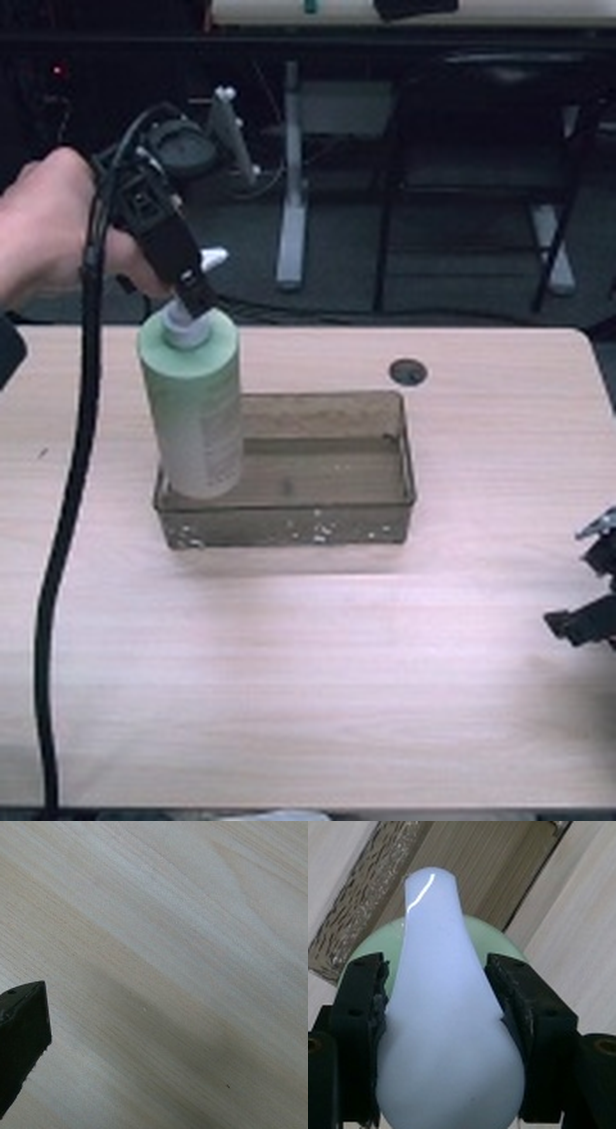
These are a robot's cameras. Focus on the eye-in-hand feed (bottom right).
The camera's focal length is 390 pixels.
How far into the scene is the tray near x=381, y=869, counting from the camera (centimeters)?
42.0 cm.

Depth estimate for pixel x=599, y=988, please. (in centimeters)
43.4 cm.

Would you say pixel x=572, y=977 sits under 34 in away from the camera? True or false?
True.

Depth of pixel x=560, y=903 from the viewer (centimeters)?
42.9 cm.

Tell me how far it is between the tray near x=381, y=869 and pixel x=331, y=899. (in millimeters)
69 mm.

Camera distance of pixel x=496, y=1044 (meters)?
0.083 m.

